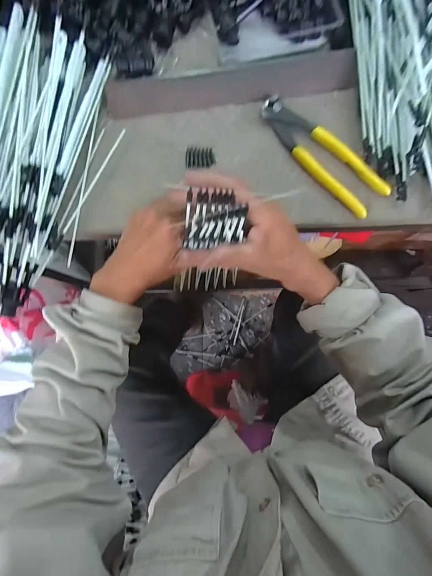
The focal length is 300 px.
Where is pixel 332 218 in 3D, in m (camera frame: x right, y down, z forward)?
(0.125, -0.075, 0.325)

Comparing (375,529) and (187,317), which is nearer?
(375,529)

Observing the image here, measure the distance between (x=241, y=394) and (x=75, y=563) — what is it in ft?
1.520

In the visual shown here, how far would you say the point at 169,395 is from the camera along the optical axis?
0.509m

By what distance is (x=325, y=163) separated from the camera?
34.1cm

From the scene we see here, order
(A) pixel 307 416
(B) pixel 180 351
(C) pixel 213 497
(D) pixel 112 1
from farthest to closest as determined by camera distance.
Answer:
(B) pixel 180 351 → (A) pixel 307 416 → (D) pixel 112 1 → (C) pixel 213 497

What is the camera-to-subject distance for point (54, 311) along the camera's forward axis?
0.289 metres

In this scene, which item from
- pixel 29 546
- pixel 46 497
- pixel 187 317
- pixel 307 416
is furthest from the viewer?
pixel 187 317

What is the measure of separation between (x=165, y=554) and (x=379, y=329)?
0.250m

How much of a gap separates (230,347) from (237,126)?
0.850 meters

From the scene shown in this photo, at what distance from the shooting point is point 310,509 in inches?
8.47

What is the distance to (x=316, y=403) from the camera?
0.473 metres

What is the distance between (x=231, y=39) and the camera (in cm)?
35.5

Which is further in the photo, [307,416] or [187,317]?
[187,317]

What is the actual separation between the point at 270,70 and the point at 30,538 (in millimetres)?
487

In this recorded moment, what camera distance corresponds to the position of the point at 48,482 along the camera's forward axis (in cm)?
24.4

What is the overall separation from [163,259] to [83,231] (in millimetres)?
114

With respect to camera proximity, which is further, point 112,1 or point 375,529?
point 112,1

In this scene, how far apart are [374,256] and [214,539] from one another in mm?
1179

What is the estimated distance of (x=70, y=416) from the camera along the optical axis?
10.24 inches

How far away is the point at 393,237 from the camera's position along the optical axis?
1012 millimetres

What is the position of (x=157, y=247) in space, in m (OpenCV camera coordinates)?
(-0.056, -0.039, 0.289)

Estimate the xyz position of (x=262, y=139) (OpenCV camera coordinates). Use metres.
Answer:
(0.052, -0.169, 0.344)
